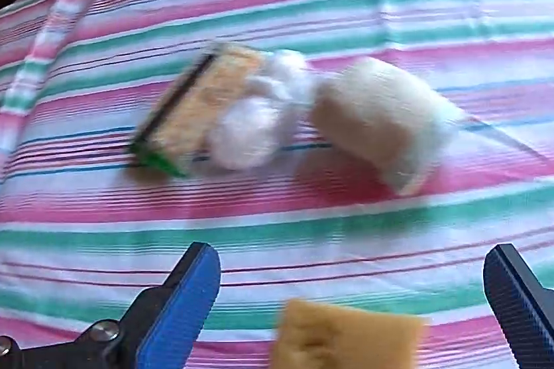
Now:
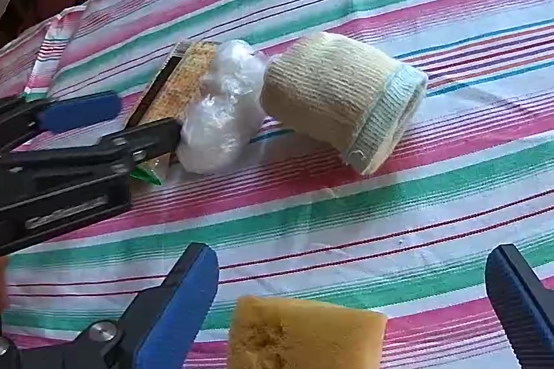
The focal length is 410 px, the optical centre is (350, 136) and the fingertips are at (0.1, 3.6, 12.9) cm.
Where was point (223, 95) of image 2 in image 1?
[273, 101]
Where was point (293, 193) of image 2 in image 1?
[327, 205]
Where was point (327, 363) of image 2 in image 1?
[373, 365]
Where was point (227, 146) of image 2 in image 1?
[263, 151]
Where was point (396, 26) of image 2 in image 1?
[427, 62]
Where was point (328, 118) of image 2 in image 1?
[377, 138]
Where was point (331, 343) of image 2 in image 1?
[377, 347]
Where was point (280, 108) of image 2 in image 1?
[332, 123]
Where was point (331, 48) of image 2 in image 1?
[387, 76]
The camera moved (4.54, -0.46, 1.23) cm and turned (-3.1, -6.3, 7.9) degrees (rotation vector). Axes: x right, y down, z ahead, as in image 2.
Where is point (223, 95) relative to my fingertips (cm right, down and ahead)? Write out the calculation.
Match in image 1: (273, 101)
Lens distortion: small
Corrected for the turn = (273, 101) rotated by (3.1, 6.3, -7.9) degrees = (313, 87)
Shift in x = 313 - 223 = 90 px
Pixels from centre = 313 - 350 = -37 px
Depth = (focal length · move right - pixels from centre · move ahead) / shift = (410 · 4.54 - (-37) · 1.23) / 90 = (1861.4 - (-45.51)) / 90 = 1906.91 / 90 = 21.2 cm
Right of the camera ≈ -6.8 cm
Down from the camera ≈ -2.2 cm
From the fingertips = (right, down, depth) - fingertips = (-6.8, -2.2, 21.2) - (0.1, 3.6, 12.9) = (-6.9, -5.8, 8.3) cm
Between the fingers? no
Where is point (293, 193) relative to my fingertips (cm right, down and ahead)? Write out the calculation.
Match in image 1: (327, 205)
Lens distortion: small
Corrected for the turn = (327, 205) rotated by (3.1, 6.3, -7.9) degrees = (380, 182)
Shift in x = 380 - 293 = 87 px
Pixels from centre = 380 - 350 = 30 px
Depth = (focal length · move right - pixels from centre · move ahead) / shift = (410 · 4.54 - 30 · 1.23) / 87 = (1861.4 - 36.9) / 87 = 1824.5 / 87 = 21.0 cm
Right of the camera = (x - centre x) · depth / focal length = (293 - 350) · 21.0 / 410 = -2.9 cm
Down from the camera = (y - centre y) · depth / focal length = (193 - 136) · 21.0 / 410 = 2.9 cm
From the fingertips = (right, down, depth) - fingertips = (-2.9, 2.9, 21.0) - (0.1, 3.6, 12.9) = (-3.0, -0.7, 8.1) cm
Between the fingers? no
